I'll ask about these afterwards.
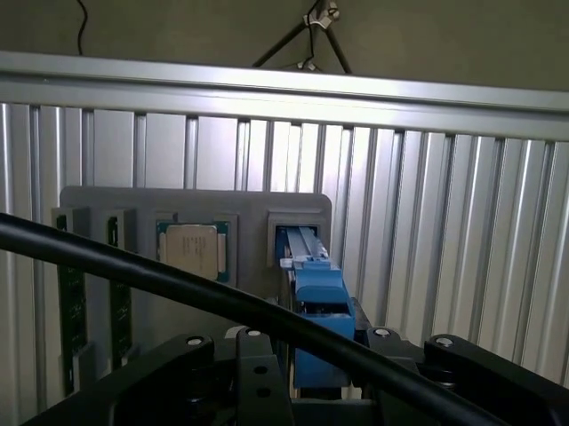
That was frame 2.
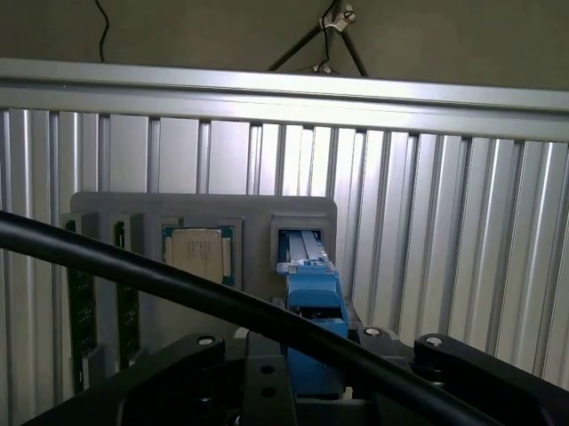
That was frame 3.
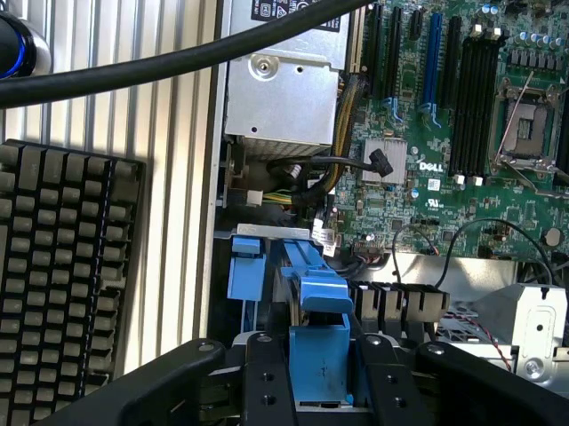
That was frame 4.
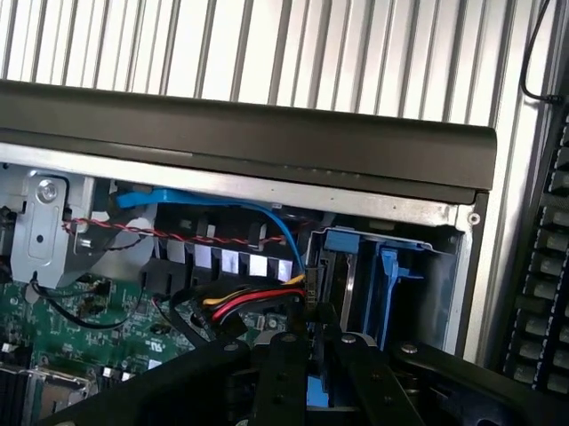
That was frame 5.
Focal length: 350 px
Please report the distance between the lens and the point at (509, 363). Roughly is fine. That's 0.27m.
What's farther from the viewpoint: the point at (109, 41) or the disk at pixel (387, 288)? The point at (109, 41).
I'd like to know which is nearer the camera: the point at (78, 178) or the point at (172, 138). the point at (172, 138)
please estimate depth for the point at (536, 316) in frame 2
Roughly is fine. 0.29m from the camera.
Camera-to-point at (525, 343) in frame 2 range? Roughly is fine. Its depth is about 0.29m.
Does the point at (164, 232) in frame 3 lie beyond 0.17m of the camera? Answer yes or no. Yes
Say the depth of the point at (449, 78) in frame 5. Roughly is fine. About 0.32m from the camera.
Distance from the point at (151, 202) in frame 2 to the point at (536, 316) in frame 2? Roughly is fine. Best guess: 0.32m.
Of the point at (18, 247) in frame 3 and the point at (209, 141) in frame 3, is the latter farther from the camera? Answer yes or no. Yes
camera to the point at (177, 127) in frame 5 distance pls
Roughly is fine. Maybe 0.17m.
